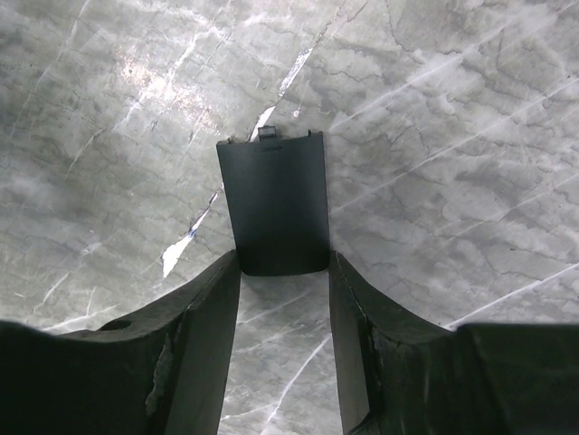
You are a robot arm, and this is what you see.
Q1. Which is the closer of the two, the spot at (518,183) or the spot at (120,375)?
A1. The spot at (120,375).

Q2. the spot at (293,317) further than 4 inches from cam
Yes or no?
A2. Yes.

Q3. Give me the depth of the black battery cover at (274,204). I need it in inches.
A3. 5.3 inches.

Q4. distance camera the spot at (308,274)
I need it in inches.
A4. 6.1 inches.

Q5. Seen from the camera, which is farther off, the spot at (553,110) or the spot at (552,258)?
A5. The spot at (552,258).

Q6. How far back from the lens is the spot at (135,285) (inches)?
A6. 6.2 inches.

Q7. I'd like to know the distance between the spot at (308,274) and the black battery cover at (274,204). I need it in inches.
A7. 1.5 inches.

